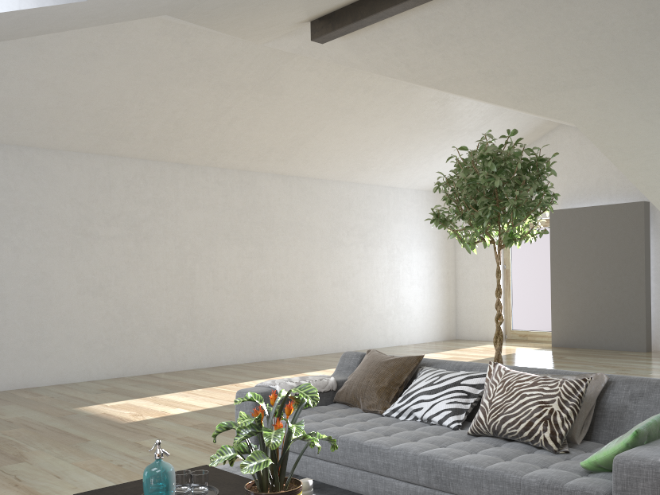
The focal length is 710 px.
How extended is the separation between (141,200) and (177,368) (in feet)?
7.38

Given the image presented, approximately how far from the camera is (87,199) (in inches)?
349

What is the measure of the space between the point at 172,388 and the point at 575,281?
21.6 feet

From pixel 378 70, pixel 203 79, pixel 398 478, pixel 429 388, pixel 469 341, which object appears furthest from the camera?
pixel 469 341

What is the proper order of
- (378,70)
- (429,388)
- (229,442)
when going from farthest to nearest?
(378,70), (229,442), (429,388)

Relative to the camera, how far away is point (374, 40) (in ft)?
23.2

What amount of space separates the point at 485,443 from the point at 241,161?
7544mm

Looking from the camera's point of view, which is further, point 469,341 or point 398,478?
point 469,341

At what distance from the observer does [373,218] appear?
12.0m

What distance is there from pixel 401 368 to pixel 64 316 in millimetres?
5843

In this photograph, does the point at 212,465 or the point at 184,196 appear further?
the point at 184,196

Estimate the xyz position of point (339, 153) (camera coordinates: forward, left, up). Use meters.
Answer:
(10.60, -0.15, 1.39)

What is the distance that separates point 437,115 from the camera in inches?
405

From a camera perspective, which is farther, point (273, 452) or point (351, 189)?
point (351, 189)

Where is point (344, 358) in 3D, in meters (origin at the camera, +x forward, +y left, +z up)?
(4.55, -0.10, -0.72)

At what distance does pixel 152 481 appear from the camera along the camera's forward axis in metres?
2.60

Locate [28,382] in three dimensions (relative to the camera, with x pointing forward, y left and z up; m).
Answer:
(8.27, 3.46, -1.56)

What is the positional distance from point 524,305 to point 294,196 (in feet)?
15.2

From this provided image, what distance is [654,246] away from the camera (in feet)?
34.1

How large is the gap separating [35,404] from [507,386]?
17.9 feet

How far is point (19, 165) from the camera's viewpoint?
27.5 feet

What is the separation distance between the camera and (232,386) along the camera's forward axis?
7900 millimetres

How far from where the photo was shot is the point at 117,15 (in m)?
4.01
